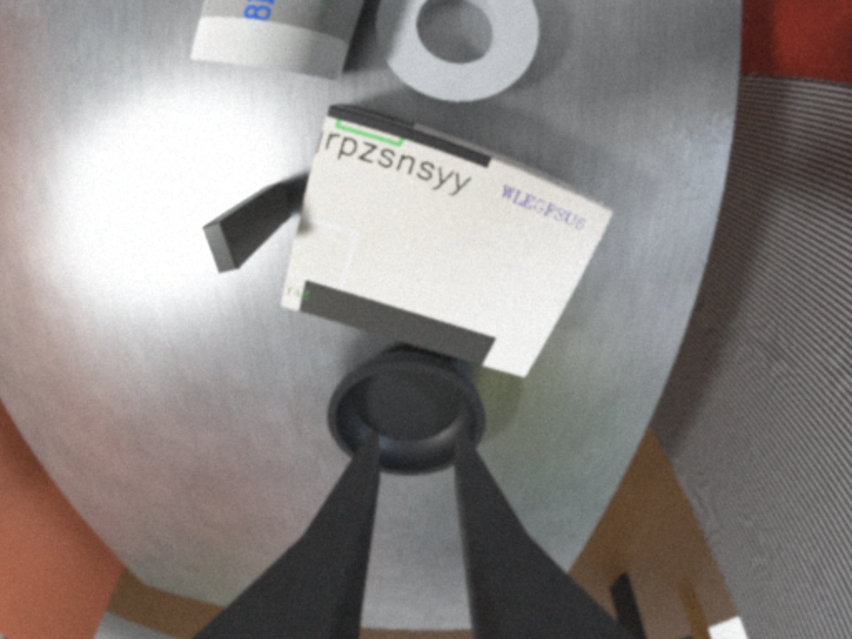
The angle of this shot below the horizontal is 60 deg.
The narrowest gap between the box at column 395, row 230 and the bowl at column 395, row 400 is 18 millimeters.
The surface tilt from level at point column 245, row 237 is 90 deg.
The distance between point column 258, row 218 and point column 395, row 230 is 54 millimeters.
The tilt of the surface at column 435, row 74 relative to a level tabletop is 0 deg.
